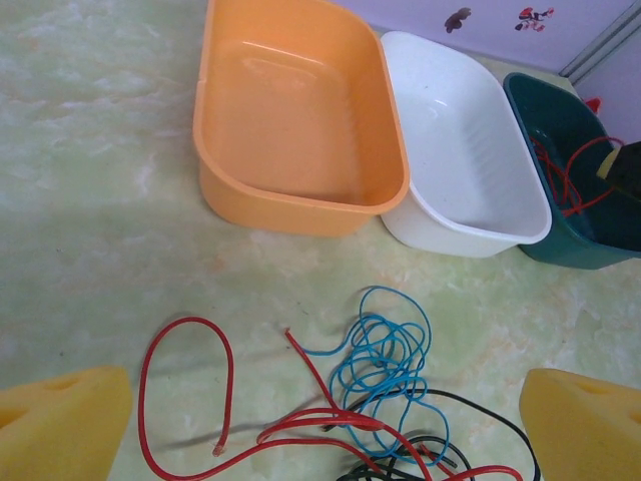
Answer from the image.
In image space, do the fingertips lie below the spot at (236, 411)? No
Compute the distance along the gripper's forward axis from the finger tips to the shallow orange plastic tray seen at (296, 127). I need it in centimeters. Around 31.2 cm
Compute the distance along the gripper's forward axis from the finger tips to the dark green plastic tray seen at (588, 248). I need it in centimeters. Around 25.9 cm
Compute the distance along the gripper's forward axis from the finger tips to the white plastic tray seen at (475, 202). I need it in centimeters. Around 33.0 cm
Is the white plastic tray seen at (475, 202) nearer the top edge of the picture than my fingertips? Yes
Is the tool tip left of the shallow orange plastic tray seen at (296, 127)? No
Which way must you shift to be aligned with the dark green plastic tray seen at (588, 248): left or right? Right
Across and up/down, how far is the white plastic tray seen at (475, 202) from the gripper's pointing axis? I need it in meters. Right 0.162 m / down 0.102 m
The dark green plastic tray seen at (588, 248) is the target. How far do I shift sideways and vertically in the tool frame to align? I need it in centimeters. Right 25.1 cm / down 11.7 cm
